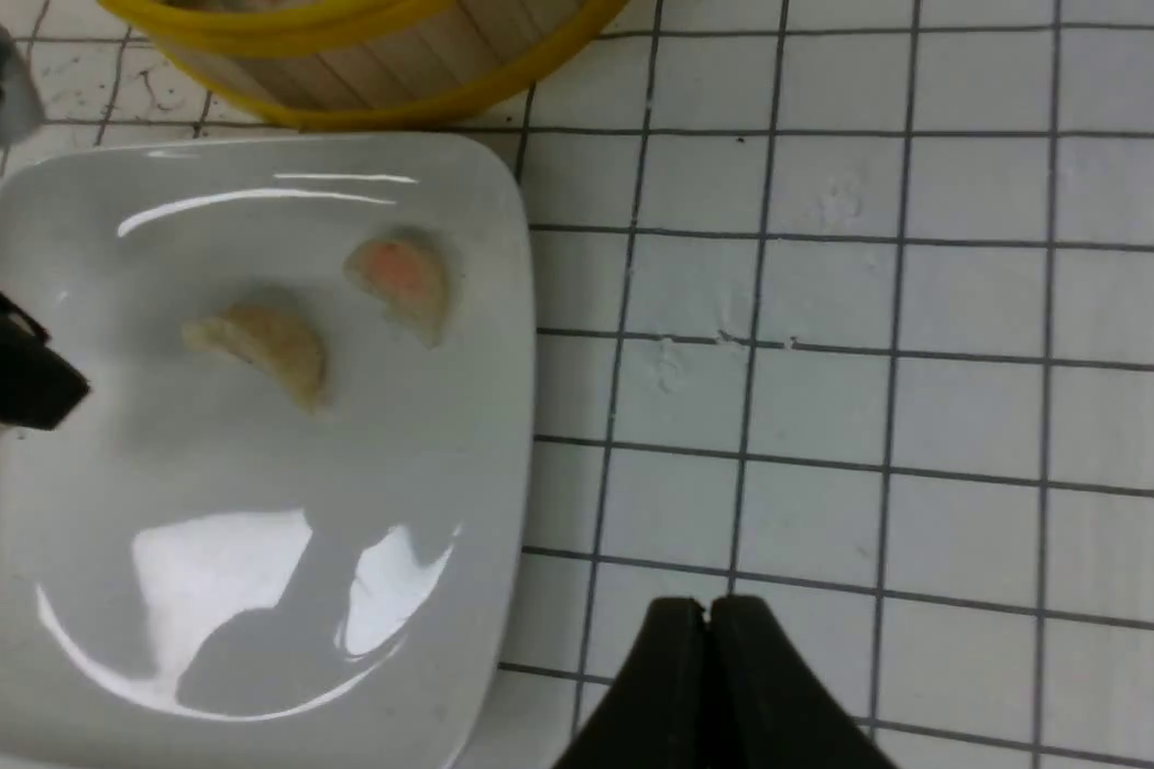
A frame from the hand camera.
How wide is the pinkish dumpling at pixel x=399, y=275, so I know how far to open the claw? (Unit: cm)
3.6 cm
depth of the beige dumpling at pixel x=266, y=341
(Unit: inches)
13.8 in
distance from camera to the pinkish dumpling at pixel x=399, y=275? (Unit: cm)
34.6 cm
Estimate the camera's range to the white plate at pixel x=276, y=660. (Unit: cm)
34.4 cm
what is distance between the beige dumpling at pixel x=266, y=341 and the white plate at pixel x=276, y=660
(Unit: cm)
11.0 cm
